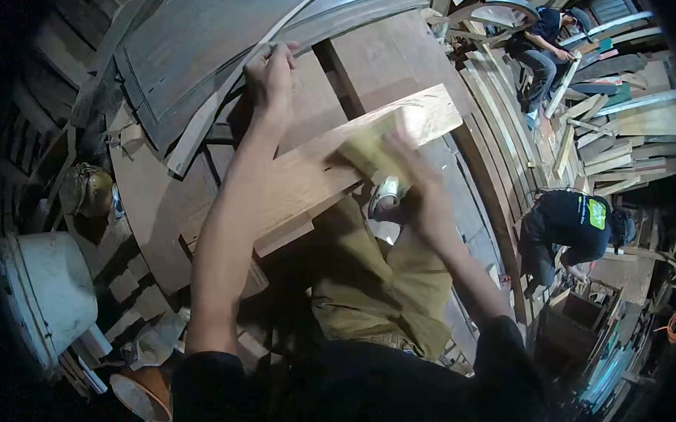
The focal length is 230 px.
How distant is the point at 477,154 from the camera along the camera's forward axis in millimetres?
1014

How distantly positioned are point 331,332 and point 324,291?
0.297ft

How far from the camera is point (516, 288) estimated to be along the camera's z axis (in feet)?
4.07

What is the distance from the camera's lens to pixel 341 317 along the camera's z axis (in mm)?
434

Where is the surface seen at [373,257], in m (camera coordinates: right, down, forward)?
(0.078, 0.105, 0.510)

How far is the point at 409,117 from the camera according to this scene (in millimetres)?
306

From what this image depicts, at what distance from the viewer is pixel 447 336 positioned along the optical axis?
444 mm

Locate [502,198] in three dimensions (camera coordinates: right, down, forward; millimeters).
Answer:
(908, -65, 1043)

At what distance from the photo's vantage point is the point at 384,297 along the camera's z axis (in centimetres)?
45.2

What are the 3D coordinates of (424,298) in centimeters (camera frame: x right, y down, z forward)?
(19.1, 19.6, 46.4)

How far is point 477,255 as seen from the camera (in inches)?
46.79

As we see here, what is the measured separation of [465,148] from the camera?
104.1cm

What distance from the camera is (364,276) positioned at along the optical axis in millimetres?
476
